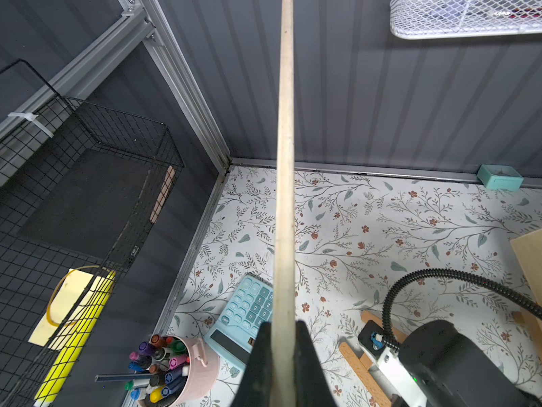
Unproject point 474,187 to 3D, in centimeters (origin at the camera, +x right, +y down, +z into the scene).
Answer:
(47.0, -3.5, 50.4)

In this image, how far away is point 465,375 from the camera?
162 mm

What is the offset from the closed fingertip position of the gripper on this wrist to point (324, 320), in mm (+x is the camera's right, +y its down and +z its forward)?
(102, 165, 349)

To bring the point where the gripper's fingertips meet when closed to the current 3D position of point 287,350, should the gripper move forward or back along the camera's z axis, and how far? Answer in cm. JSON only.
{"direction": "back", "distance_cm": 1.9}

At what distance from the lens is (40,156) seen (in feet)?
1.019

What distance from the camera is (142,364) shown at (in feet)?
1.112

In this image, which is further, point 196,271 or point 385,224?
point 196,271

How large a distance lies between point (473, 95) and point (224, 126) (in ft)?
1.822

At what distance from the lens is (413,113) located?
1.513ft

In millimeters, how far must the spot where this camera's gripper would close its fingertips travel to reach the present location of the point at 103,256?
278

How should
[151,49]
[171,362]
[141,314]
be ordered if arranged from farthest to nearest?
[141,314] → [151,49] → [171,362]

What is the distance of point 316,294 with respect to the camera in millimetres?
473

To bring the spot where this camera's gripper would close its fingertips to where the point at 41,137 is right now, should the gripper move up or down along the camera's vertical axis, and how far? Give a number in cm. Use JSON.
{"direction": "up", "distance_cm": 12.9}

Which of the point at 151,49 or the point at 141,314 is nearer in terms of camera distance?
the point at 151,49

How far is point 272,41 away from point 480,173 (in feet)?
1.772

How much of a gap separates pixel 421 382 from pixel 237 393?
20.7cm

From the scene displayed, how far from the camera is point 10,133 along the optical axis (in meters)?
0.277

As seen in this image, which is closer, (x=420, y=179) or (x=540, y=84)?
(x=540, y=84)

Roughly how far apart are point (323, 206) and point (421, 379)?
1.330 feet

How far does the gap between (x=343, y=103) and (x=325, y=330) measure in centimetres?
43.8

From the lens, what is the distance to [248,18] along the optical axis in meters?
0.406

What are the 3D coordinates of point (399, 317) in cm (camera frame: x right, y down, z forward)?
(24.3, 20.1, 41.9)

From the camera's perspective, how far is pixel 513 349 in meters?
0.361

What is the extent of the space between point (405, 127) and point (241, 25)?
0.387 meters

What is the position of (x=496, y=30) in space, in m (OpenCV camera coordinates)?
(0.245, -0.176, 0.236)

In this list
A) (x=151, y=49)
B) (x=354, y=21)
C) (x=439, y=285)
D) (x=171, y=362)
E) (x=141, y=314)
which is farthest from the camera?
(x=141, y=314)

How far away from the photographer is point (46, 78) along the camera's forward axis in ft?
1.054
